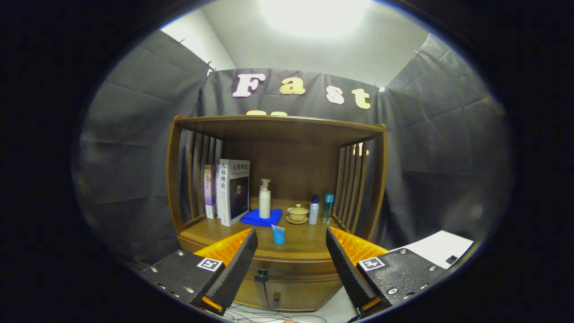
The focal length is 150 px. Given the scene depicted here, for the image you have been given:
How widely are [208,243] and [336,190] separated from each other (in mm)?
544

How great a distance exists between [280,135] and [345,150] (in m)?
0.277

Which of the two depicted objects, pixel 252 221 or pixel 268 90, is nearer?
pixel 252 221

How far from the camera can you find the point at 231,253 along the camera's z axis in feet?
0.300

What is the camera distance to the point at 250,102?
1051mm

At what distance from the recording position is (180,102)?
2.550 ft

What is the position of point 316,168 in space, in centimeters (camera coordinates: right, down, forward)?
(11.5, 0.5, 65.0)

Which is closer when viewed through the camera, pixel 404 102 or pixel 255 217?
pixel 255 217

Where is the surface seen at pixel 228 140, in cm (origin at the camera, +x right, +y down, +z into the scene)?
(-28.0, -13.9, 61.7)

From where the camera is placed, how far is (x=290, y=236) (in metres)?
0.429

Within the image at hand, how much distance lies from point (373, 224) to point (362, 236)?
0.068m

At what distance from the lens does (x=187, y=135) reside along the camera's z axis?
85.2 cm

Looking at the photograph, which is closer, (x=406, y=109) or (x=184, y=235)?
(x=184, y=235)

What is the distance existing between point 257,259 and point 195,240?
19.6cm

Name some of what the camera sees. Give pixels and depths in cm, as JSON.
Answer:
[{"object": "brown wooden cabinet", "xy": [277, 264], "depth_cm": 29.1}, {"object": "dark knob", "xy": [261, 274], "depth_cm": 28.8}, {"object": "tabletop", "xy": [296, 245], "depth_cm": 36.9}, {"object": "white pump bottle", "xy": [265, 199], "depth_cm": 54.0}, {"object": "little blue tube", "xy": [278, 234], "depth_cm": 37.9}, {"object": "teal bottle", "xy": [328, 208], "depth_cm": 55.8}]

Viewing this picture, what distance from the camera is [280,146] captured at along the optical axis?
644mm

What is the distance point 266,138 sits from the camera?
1.822 ft

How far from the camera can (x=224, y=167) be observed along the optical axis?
434 millimetres
